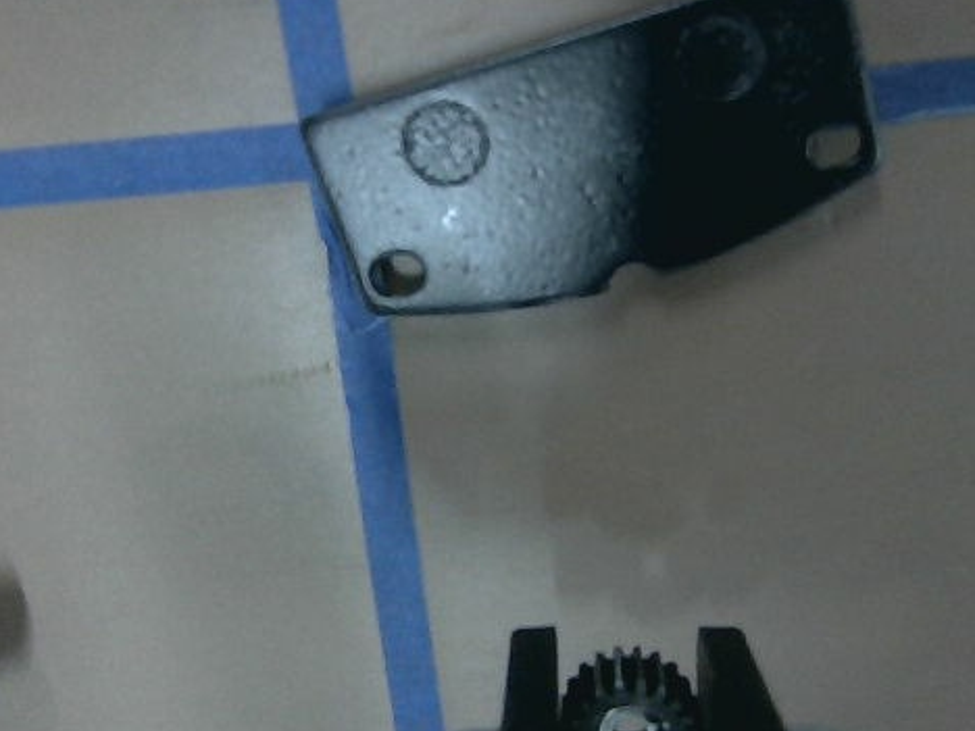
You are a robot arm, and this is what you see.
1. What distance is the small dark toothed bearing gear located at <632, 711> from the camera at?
Roughly 15.2 cm
